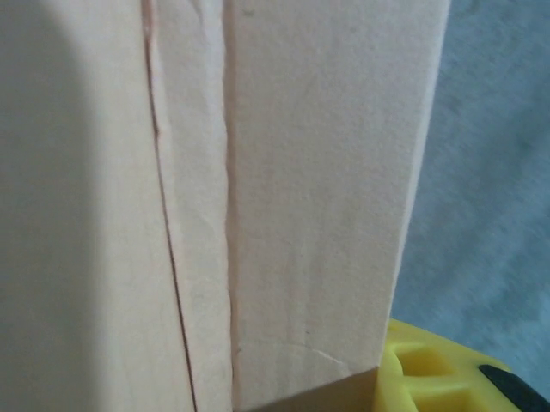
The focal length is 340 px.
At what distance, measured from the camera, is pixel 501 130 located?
129mm

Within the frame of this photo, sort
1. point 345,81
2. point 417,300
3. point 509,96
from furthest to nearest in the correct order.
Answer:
point 417,300 > point 509,96 > point 345,81

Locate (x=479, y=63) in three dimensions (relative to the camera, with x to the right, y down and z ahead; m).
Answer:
(0.078, -0.056, 0.129)

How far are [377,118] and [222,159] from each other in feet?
0.077

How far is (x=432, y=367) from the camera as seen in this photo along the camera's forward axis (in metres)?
0.063

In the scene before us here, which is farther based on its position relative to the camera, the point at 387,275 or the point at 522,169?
the point at 522,169

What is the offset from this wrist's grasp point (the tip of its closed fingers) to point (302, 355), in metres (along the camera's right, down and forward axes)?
(0.003, -0.008, -0.033)

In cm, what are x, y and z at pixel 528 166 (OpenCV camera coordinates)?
(9.5, -1.5, 12.7)

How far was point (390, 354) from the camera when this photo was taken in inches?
2.64

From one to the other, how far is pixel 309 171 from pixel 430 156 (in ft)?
0.352

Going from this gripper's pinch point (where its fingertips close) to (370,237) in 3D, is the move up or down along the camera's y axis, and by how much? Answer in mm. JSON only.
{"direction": "up", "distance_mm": 30}

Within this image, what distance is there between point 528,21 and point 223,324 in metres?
0.148

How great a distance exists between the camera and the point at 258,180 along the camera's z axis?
5.1 centimetres

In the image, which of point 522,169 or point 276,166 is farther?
point 522,169

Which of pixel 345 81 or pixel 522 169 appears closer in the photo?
pixel 345 81

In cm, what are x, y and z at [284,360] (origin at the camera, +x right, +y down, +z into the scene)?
(0.1, 2.8, 6.0)

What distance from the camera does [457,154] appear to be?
0.136m

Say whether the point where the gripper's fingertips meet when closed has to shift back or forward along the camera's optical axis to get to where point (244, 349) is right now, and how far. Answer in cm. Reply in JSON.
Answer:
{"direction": "back", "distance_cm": 3.4}

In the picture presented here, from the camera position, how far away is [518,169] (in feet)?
0.422

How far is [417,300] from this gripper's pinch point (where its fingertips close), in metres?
0.083

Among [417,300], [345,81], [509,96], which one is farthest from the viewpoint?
[417,300]

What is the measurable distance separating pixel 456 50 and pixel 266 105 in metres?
0.120

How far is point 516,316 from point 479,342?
1.8cm

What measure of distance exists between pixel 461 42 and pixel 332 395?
13.5cm

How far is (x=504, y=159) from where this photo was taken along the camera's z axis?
5.11 inches

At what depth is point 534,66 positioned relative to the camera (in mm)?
123

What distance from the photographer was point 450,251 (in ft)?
0.465
